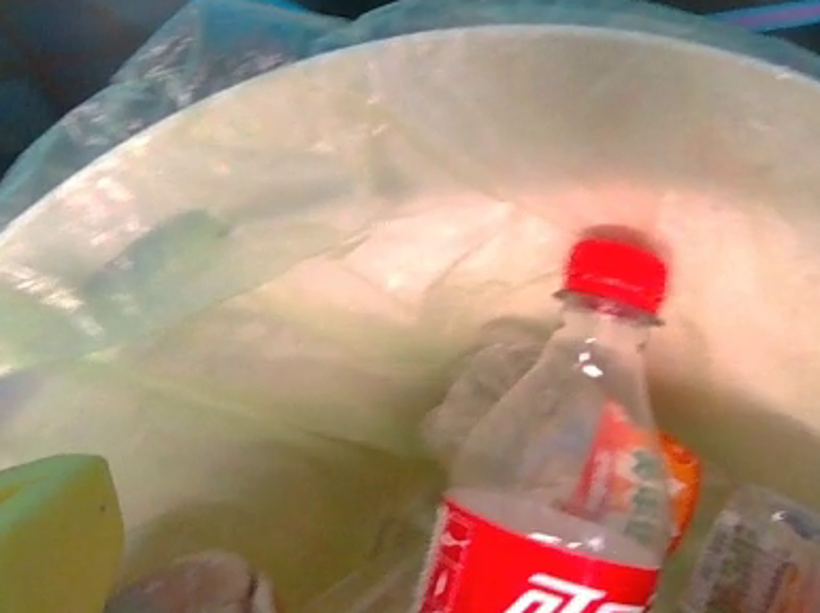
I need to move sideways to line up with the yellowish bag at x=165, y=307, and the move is 76 mm left.
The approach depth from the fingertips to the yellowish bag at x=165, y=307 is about 104 mm.
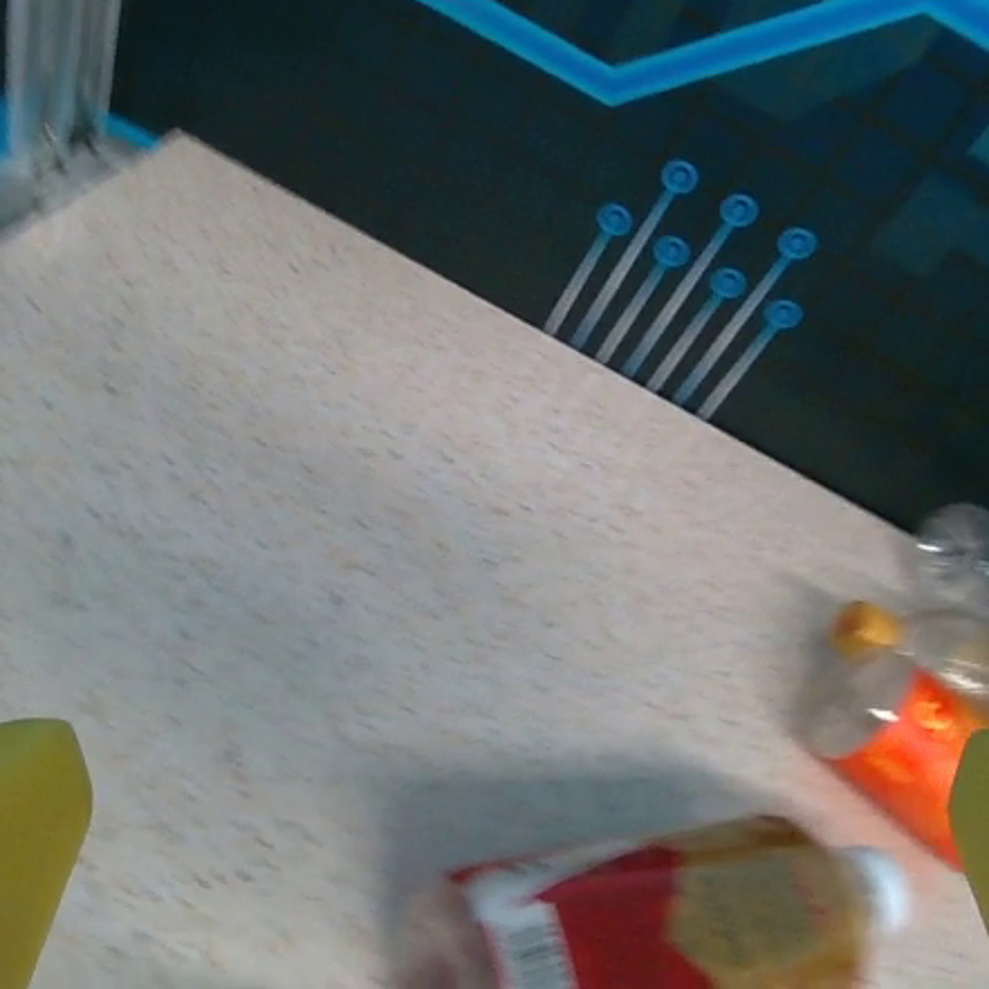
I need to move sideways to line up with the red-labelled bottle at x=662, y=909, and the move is 43 mm right.
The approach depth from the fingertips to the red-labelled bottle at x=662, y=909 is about 97 mm.
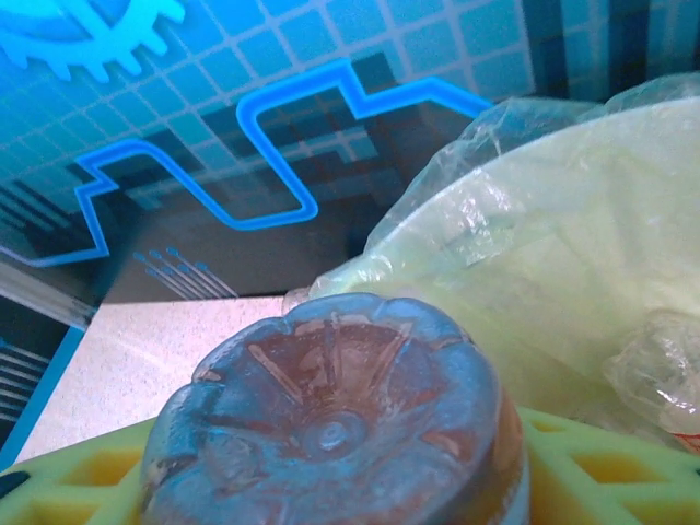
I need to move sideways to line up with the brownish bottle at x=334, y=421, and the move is 4 mm left.
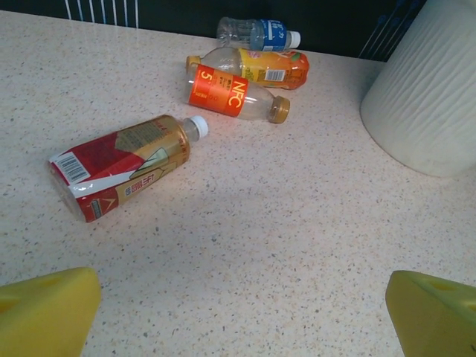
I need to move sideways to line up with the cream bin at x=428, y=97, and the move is 261 mm right.
